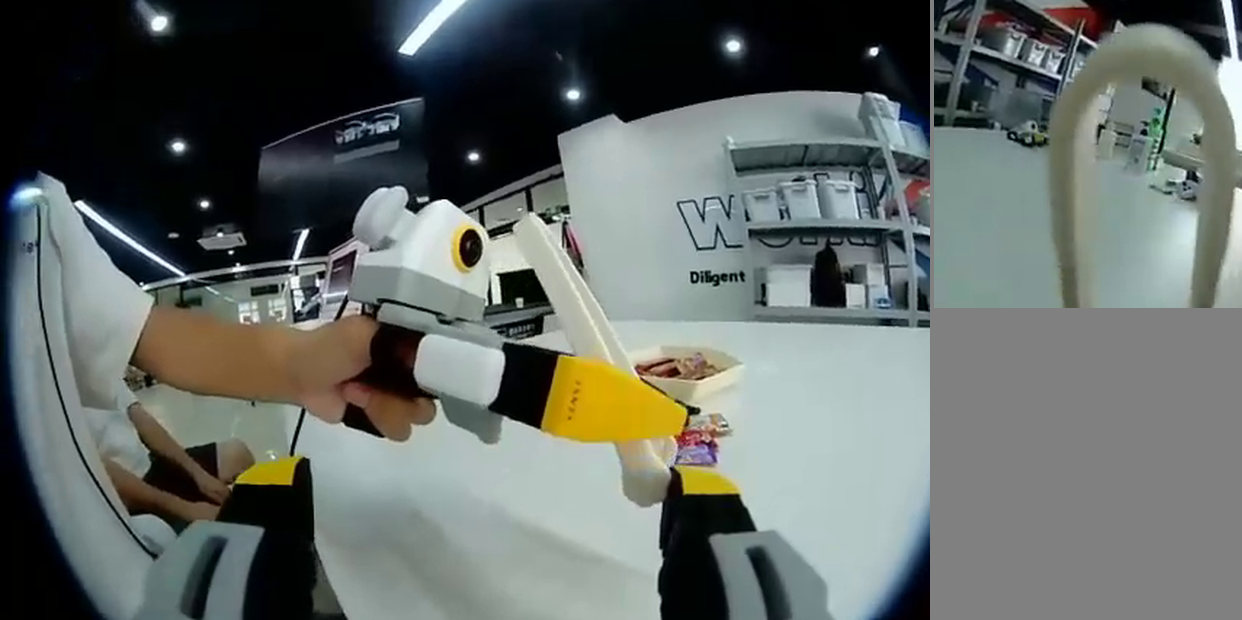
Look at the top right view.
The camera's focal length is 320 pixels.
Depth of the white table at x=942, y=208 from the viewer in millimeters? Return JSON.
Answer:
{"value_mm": 426}
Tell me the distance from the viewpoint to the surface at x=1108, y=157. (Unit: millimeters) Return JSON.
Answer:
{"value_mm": 1341}
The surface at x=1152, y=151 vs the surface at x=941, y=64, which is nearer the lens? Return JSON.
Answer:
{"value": "surface at x=1152, y=151"}
